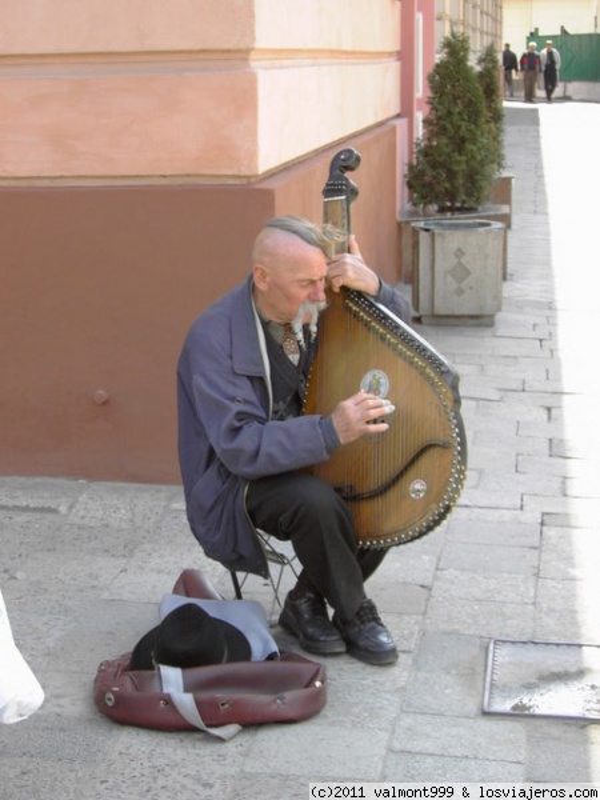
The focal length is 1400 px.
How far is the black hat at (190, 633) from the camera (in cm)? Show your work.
Edge pixels: (129, 663), (251, 649)
Physical span ≈ 32.1 cm
Span in the image = √((251 − 129)² + (663 − 649)²) = 123 px
Depth = focal length × physical span ÷ span in the image = 1400 × 32.1 ÷ 123 = 365.4 cm
